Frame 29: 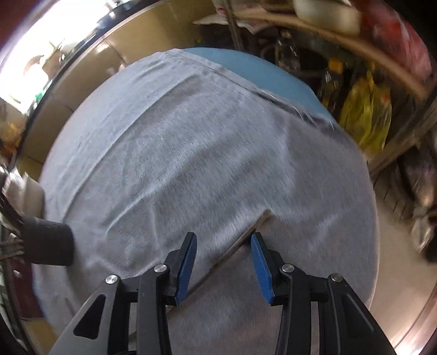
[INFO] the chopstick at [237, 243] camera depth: 13.5 centimetres
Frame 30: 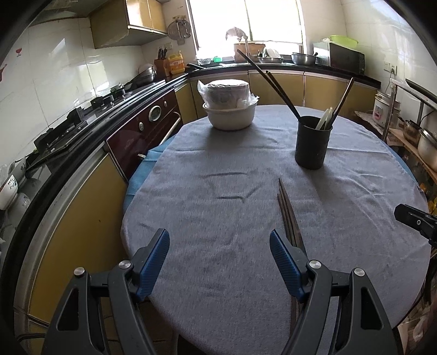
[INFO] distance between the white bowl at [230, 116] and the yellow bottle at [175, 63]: 137.6 centimetres
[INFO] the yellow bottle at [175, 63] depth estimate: 128.8 centimetres
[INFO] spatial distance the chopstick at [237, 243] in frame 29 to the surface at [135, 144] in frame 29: 17.9 centimetres
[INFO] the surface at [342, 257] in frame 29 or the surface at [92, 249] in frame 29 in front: the surface at [342, 257] in frame 29
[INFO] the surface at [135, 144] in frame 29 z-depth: 19.7 centimetres
